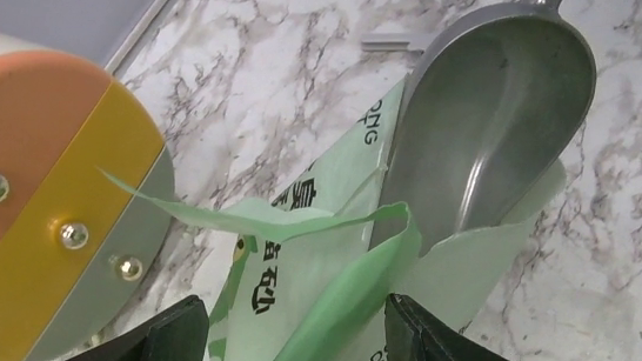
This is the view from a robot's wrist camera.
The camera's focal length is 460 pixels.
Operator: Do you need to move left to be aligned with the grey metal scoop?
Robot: no
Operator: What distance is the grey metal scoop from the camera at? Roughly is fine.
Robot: The grey metal scoop sits about 0.20 m away.
